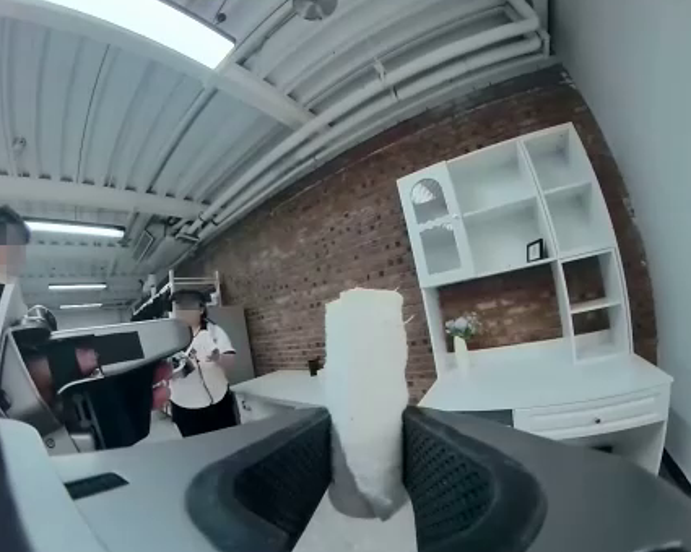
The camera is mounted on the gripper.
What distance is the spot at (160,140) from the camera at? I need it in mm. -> 1782 millimeters
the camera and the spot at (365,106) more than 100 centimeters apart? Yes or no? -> Yes
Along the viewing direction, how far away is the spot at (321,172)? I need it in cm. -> 209.4 centimeters
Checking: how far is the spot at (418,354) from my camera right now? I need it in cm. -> 155.7 centimeters
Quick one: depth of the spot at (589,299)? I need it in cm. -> 97.0 centimeters
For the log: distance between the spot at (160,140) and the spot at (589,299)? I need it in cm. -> 337.6 centimeters
